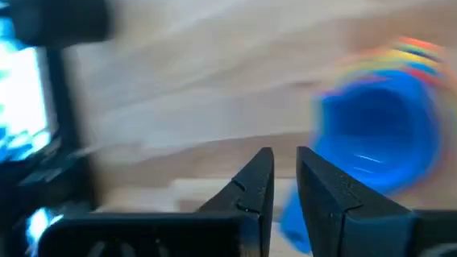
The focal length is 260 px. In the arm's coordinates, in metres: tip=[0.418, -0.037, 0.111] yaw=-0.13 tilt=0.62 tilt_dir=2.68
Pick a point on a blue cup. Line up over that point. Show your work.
Blue cup: pixel (378, 131)
Where the gripper would land: (329, 132)
Gap right in the picture ≈ 0.025 m
Gap up in the picture ≈ 0.002 m
Picture right, in the arm's axes = (cos(yaw), sin(yaw)) = (cos(-0.13), sin(-0.13)) = (0.992, -0.130)
Picture up, in the arm's axes = (-sin(yaw), cos(yaw)) = (0.130, 0.992)
Move = gap right × picture right + gap up × picture up = 0.025 × (0.992, -0.130) + 0.002 × (0.130, 0.992) = (0.025, -0.001) m
New position = tip + move = (0.418, -0.037) + (0.025, -0.001) = (0.443, -0.038) m
Length of the move = √(0.025² + (-0.001)²) = 0.025 m
Lined up to begin with (within 0.02 m)? 0.025 ≥ 0.02, so no
